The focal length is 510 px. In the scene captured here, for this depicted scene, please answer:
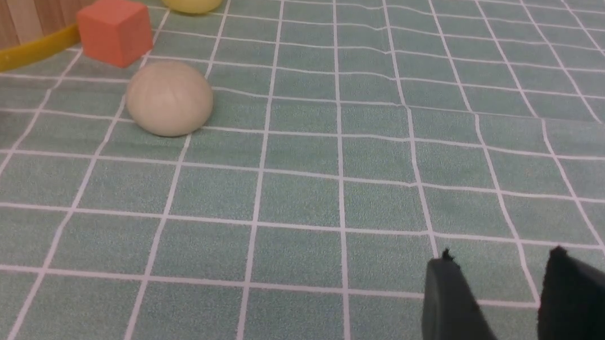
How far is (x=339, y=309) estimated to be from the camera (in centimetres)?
23.1

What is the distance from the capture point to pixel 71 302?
233 millimetres

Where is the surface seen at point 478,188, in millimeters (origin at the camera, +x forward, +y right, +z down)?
(284, 97, 10)

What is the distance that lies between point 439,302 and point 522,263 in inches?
6.80

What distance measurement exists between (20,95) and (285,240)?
21.8cm

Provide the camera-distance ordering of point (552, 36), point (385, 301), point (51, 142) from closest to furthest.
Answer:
point (385, 301)
point (51, 142)
point (552, 36)

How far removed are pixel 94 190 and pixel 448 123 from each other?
218 millimetres

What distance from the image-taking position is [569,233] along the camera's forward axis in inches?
10.09

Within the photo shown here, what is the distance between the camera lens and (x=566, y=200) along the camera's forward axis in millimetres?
273

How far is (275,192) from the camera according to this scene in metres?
0.287

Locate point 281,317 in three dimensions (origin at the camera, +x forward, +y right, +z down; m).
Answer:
(0.228, -0.009, 0.066)

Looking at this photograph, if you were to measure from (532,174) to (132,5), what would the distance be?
0.295 meters

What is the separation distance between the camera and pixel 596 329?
8.8cm

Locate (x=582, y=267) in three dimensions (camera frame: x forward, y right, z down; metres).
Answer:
(0.101, 0.055, 0.019)

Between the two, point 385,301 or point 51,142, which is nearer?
point 385,301

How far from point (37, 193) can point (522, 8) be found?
40.1 centimetres

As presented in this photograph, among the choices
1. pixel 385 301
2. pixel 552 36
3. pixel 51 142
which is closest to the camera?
pixel 385 301

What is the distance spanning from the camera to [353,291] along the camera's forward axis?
9.34 inches

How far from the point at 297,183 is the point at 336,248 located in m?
0.052

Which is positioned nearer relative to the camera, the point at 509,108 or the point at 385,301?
the point at 385,301

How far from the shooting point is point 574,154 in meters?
0.299

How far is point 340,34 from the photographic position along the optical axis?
0.427 m

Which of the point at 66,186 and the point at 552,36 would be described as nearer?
the point at 66,186
